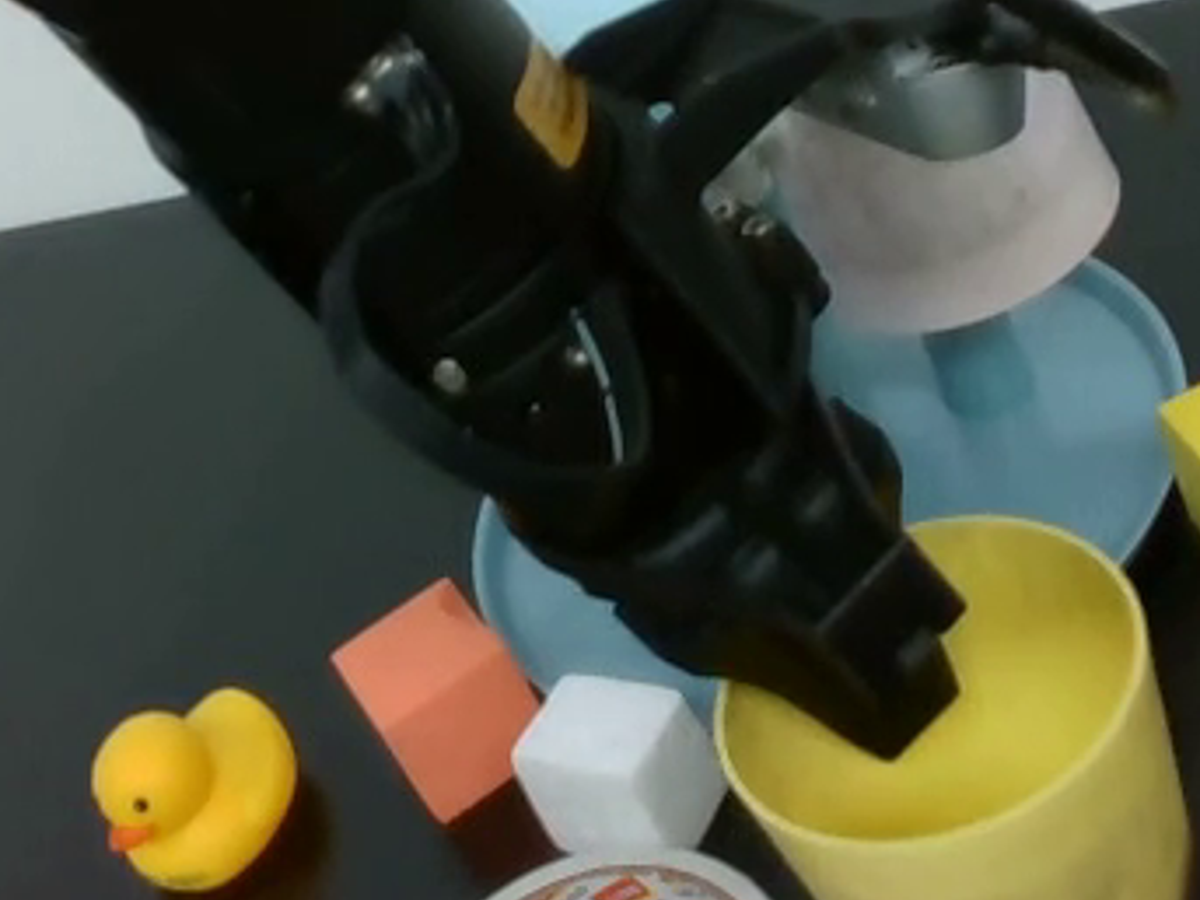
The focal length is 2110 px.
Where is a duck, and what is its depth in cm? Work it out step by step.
Position in the image: (187, 786)
Edges: (105, 822), (296, 764)
Size in pixels = √((296 − 105)² + (822 − 764)²) = 200 px
Real size ≈ 4.3 cm
Distance from the camera = focal length × real size ÷ size in pixels = 2110 × 4.3 ÷ 200 = 45.4 cm
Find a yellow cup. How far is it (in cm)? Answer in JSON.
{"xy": [995, 870], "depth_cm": 31.3}
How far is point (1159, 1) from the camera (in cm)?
59.9
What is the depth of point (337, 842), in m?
0.463
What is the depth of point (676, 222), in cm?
29.8
